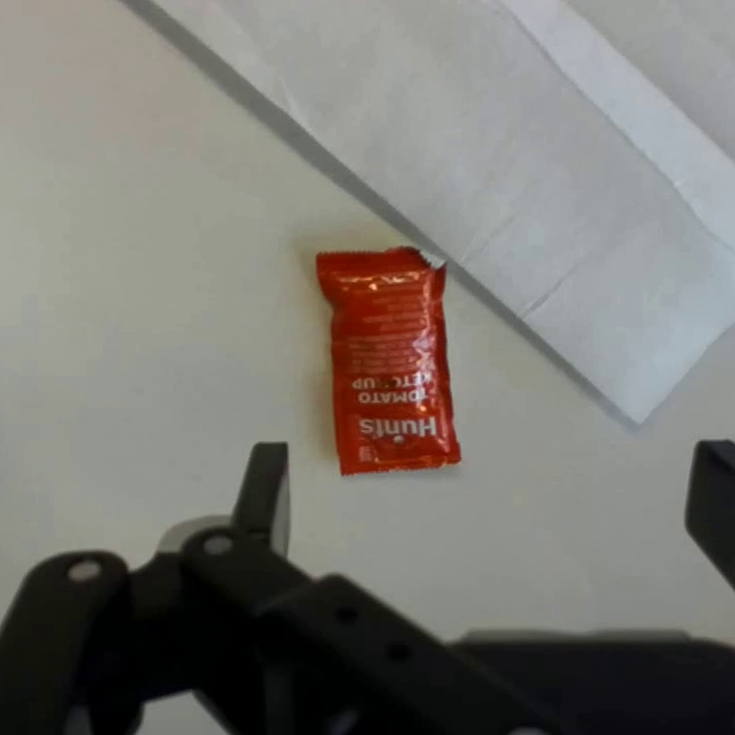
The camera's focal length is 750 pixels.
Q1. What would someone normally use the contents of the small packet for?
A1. It is normally squeezed onto food to add flavour.

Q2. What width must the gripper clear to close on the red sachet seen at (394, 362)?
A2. Around 3.4 cm.

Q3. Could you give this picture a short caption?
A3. Ketchup packet beside folded white paper

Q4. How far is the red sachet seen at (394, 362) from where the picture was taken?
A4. Around 22.2 cm.

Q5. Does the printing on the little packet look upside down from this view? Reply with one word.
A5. Yes

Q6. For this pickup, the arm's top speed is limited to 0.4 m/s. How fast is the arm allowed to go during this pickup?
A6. The arm may move at up to 0.4 m/s.

